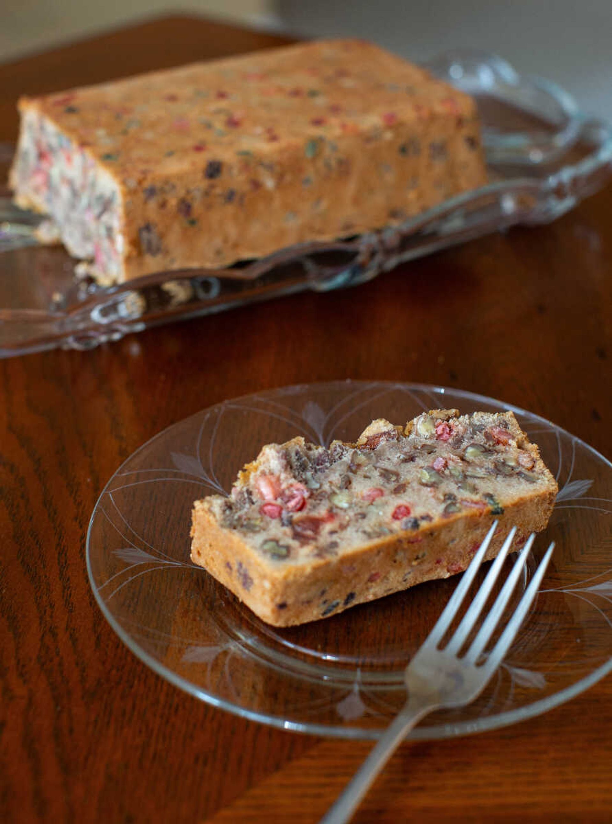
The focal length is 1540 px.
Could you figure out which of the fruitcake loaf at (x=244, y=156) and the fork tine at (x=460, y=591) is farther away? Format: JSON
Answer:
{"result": "fruitcake loaf"}
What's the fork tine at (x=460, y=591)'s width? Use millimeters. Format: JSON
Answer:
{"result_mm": 3}
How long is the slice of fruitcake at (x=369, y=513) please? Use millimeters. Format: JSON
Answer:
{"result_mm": 111}
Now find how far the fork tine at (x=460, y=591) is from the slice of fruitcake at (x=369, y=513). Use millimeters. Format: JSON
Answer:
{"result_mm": 36}
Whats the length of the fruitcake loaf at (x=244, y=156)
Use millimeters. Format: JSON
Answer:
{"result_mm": 203}
